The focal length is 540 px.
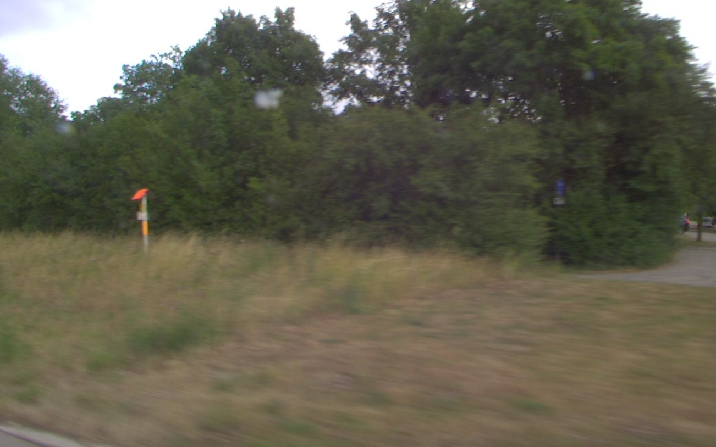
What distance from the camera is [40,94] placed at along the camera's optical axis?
104 ft

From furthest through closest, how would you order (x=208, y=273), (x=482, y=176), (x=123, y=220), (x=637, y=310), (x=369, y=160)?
(x=123, y=220)
(x=369, y=160)
(x=482, y=176)
(x=208, y=273)
(x=637, y=310)

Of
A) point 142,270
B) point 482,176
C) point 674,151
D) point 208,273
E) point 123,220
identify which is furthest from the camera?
point 123,220

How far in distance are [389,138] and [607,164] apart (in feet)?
32.2

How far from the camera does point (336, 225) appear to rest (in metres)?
16.0

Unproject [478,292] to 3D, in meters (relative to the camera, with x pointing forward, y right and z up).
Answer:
(9.40, 2.14, -1.18)

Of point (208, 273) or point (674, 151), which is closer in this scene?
point (208, 273)

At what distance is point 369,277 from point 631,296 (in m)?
4.53

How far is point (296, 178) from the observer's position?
56.2ft

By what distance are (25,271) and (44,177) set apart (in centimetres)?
1227

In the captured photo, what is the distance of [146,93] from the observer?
37915 mm

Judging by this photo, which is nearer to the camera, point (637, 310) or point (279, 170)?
point (637, 310)

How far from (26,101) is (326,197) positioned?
2399 centimetres

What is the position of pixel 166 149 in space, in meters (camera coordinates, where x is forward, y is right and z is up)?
(19.81, -6.77, 2.58)

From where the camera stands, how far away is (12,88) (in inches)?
1247

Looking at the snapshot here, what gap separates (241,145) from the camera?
19.0 m

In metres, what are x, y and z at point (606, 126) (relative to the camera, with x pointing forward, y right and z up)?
(17.35, 8.30, 3.11)

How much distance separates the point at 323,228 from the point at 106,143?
10.6 m

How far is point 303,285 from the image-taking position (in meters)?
8.84

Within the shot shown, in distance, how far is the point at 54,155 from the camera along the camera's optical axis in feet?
82.4

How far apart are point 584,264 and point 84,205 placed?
1961 centimetres

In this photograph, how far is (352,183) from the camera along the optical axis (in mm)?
15204

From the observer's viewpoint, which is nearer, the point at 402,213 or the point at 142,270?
the point at 142,270
